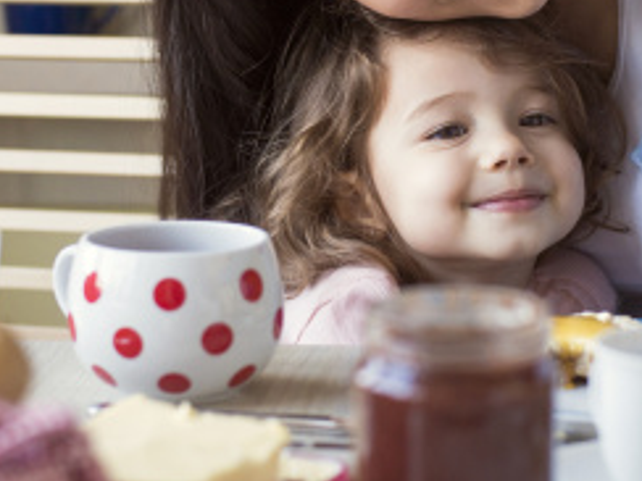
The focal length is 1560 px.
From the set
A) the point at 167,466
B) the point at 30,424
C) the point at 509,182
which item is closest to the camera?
the point at 30,424

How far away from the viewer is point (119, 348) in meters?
0.92

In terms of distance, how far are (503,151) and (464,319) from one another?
75 cm

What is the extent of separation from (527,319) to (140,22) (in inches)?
68.8

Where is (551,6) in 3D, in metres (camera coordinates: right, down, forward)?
(0.23, -0.23, 1.52)

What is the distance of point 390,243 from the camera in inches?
57.8

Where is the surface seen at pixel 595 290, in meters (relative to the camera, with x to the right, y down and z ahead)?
(0.25, 0.05, 1.41)

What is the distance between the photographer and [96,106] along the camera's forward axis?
76.1 inches

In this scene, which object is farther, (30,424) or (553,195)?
(553,195)

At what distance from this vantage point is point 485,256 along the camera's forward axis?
1357 millimetres

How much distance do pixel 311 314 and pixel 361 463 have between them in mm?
758

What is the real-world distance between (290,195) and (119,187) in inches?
42.7

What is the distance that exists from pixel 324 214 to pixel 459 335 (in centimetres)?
93

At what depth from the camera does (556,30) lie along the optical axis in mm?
1498

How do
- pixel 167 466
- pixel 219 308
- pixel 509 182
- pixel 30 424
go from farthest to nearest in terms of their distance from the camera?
pixel 509 182, pixel 219 308, pixel 167 466, pixel 30 424

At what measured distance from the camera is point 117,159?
192 cm

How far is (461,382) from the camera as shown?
0.58 m

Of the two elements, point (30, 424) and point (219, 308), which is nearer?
point (30, 424)

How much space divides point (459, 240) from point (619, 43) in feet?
0.98

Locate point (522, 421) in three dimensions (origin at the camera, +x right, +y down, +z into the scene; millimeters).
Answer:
(75, 68, 585)

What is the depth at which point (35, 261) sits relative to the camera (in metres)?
2.65

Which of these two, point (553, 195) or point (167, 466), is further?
point (553, 195)

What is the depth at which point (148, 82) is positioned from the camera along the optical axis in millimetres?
1864
